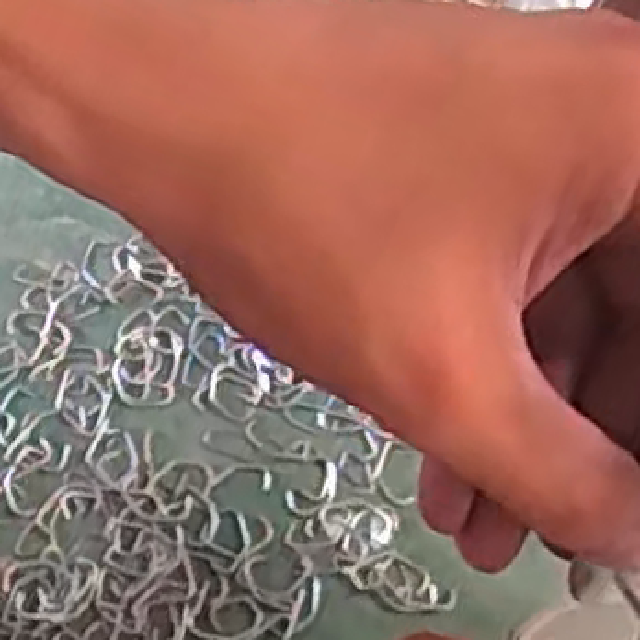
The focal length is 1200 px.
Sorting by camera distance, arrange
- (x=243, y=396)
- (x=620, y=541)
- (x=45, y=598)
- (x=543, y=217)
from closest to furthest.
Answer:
(x=543, y=217) → (x=620, y=541) → (x=45, y=598) → (x=243, y=396)

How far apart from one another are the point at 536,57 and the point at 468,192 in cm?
2.6

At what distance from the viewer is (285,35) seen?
208 millimetres

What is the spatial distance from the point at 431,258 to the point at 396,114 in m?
0.024

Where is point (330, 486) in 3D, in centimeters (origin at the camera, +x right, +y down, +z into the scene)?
(0.4, 7.9, 59.1)

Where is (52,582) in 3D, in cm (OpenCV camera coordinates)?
(-12.1, 11.8, 54.5)

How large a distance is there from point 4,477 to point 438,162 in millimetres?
419

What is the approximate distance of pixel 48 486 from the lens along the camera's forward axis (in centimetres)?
56.8

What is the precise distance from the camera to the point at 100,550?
0.556 m

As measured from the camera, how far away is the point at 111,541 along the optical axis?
0.558 metres

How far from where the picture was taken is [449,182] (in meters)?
0.193

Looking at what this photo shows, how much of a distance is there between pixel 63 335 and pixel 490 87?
0.438m

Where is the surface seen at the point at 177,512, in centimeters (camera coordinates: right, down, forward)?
(-6.7, 8.9, 56.8)

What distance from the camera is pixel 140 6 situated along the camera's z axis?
0.212 m

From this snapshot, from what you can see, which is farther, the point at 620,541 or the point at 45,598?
the point at 45,598

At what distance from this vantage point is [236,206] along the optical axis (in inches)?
7.63

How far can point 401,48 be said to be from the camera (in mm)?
206

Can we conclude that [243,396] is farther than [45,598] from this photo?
Yes

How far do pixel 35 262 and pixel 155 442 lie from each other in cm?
11.7

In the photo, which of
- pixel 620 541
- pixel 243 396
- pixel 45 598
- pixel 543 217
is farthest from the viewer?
pixel 243 396

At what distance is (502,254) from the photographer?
0.198 meters

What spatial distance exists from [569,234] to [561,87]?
2.4 cm

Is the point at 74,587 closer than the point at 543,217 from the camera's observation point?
No
